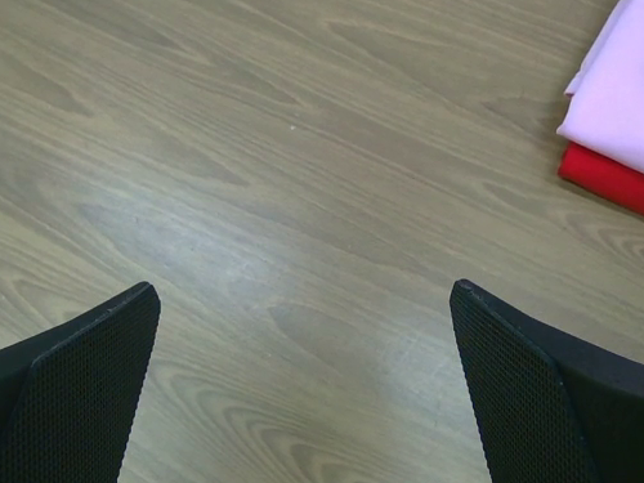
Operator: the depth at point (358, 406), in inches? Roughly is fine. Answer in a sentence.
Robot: From the viewpoint of this photo, point (358, 406) is 12 inches away.
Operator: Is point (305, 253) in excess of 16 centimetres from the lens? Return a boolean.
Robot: True
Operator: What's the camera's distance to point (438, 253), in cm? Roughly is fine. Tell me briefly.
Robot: The camera sees point (438, 253) at a depth of 34 centimetres.
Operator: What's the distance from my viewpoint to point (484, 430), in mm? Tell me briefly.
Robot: Measured from the camera, point (484, 430) is 122 millimetres away.
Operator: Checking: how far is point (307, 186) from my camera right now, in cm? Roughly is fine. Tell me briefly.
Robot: In camera coordinates, point (307, 186) has a depth of 35 centimetres.
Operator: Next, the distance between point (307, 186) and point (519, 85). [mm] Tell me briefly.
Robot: Going straight from point (307, 186) to point (519, 85) covers 173 millimetres.
